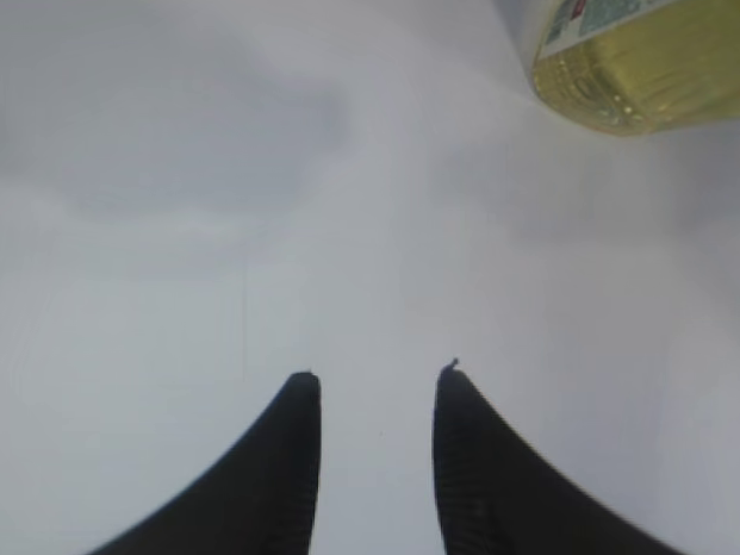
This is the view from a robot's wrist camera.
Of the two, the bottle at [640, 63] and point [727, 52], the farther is the bottle at [640, 63].
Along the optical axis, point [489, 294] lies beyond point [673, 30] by 10.4 cm.
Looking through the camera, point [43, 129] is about 23.5 cm away.
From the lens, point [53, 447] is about 25.6 cm away.
